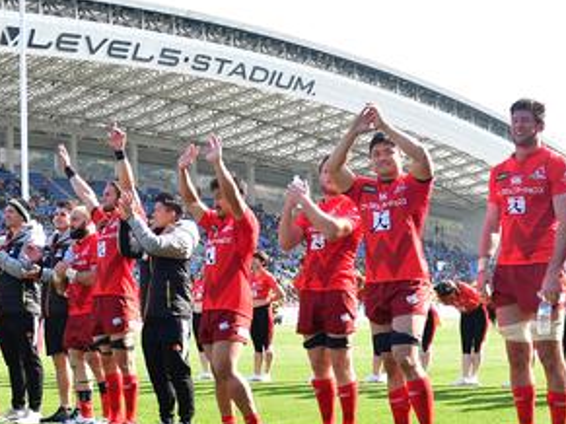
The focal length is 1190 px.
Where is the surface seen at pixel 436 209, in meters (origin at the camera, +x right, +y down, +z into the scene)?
(9.44, -0.18, 72.92)

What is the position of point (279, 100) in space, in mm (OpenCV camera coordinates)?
(-167, -5016, 53575)

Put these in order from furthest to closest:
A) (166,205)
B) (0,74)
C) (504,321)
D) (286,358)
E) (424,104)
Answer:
(424,104) → (0,74) → (286,358) → (166,205) → (504,321)

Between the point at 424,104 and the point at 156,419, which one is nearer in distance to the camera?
the point at 156,419

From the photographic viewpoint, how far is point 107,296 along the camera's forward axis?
31.3 ft

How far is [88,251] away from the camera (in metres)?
10.2

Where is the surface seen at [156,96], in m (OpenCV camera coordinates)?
(-5.55, -5.09, 52.73)

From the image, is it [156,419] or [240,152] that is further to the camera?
[240,152]

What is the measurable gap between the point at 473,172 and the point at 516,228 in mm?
57418

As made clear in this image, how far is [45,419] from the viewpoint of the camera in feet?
36.2

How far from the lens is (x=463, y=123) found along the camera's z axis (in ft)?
199

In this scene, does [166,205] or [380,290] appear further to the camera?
[166,205]

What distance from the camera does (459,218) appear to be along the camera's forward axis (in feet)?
241

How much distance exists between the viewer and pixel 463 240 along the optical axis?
73568 millimetres

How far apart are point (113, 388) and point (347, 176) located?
2.87 meters

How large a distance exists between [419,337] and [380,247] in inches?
24.8

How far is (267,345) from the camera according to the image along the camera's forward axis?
1536cm

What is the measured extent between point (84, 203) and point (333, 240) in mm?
3304

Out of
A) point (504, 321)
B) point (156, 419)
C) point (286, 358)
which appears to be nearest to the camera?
point (504, 321)

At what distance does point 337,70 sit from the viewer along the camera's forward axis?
184 ft

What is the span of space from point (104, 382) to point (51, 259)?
1.64 m

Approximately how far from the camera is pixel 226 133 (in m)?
59.5

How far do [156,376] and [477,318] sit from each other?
6.24 m
